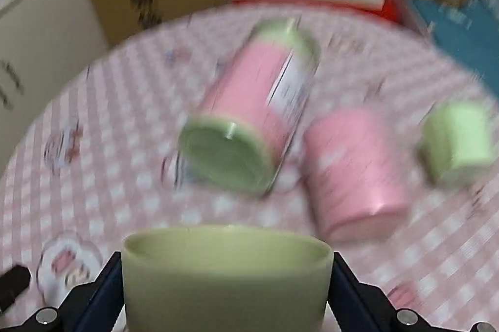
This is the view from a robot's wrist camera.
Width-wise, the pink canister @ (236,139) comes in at 6cm.
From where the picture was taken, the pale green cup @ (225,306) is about 7cm away.
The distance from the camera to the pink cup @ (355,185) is 15cm.
